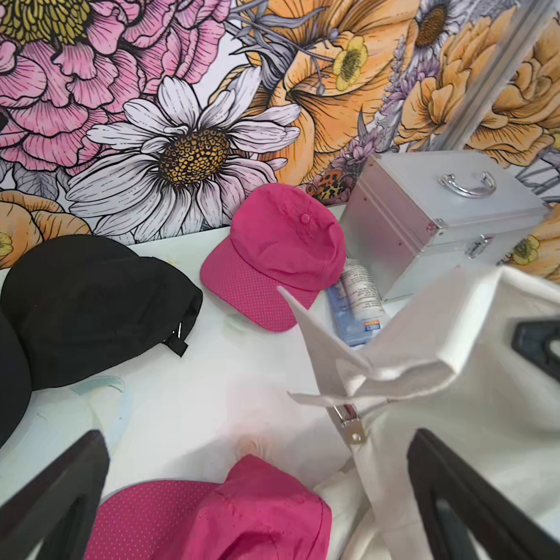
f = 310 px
**Question:** In a straight line, how far is the silver metal case at x=443, y=213 from the fingertips?
**Answer:** 416 mm

**Question:** Vertically, in the gripper's view, how far is the hot pink cap at x=212, y=518 from the jaws' center line?
**Answer:** down: 201 mm

**Question:** Robot, how far forward along the tool axis is the hot pink cap at x=212, y=518 from your fingertips?
**Answer:** 83 mm

**Question:** How much left-right adjustment before the fingers are lined up with the hot pink cap at x=212, y=518?
**Answer:** left: 41 mm

